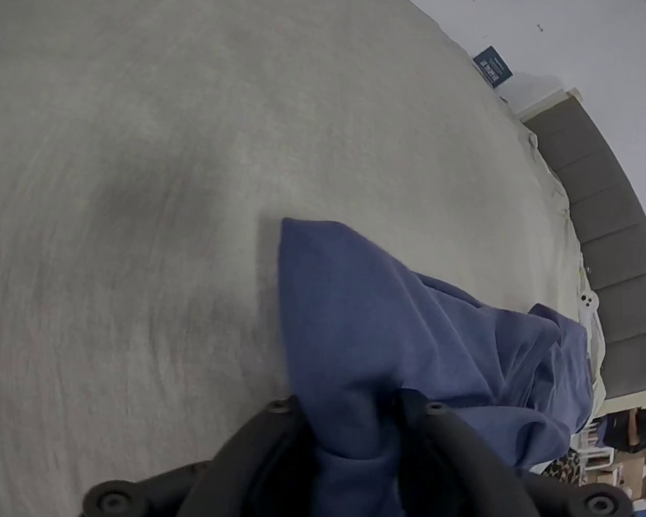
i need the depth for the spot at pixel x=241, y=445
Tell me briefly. The spot at pixel x=241, y=445 appears at a camera distance of 0.068 m.
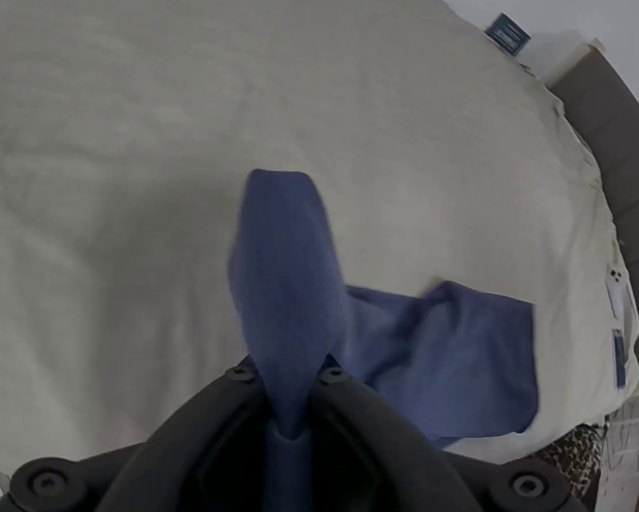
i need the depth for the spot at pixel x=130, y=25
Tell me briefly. The spot at pixel x=130, y=25 appears at a camera distance of 0.261 m.
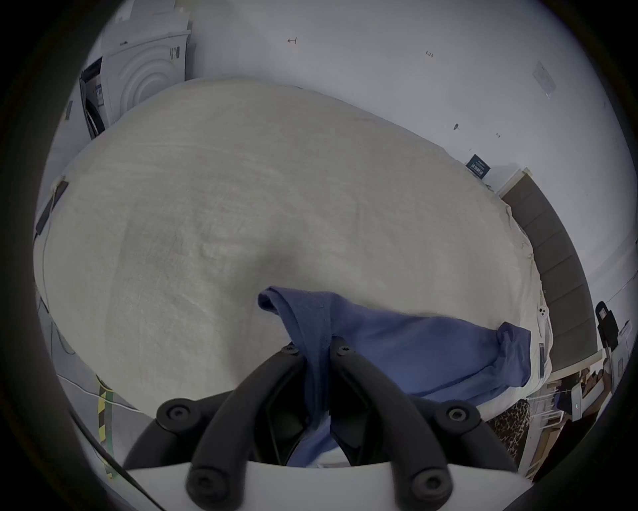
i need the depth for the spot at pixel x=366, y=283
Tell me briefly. The spot at pixel x=366, y=283 appears at a camera distance of 0.250 m.
